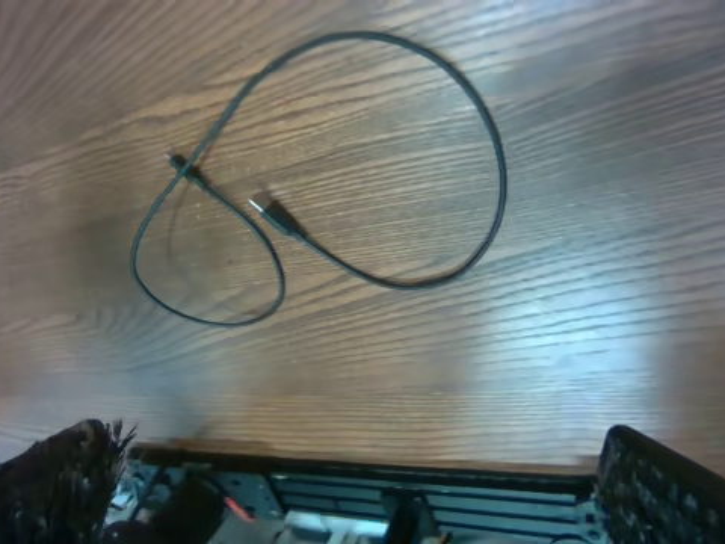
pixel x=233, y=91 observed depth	35 cm
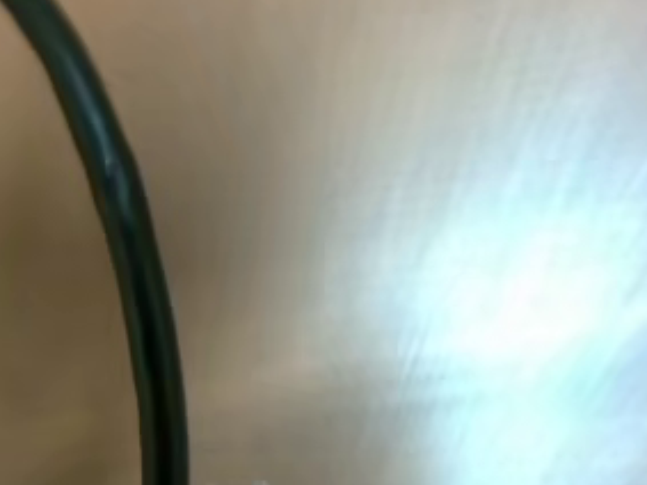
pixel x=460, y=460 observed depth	16 cm
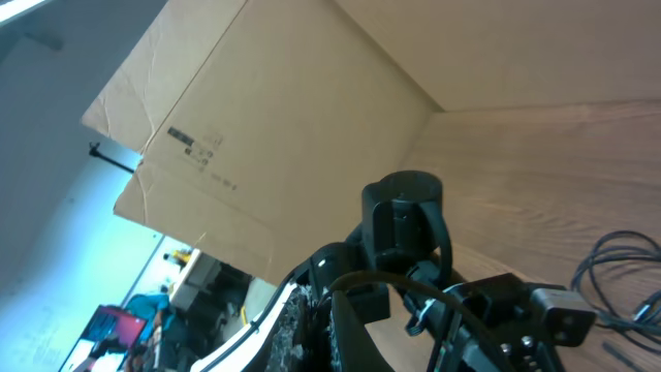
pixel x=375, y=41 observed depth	100 cm
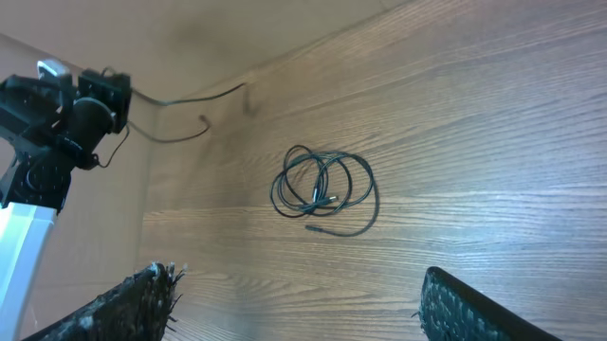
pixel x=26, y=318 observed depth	77 cm
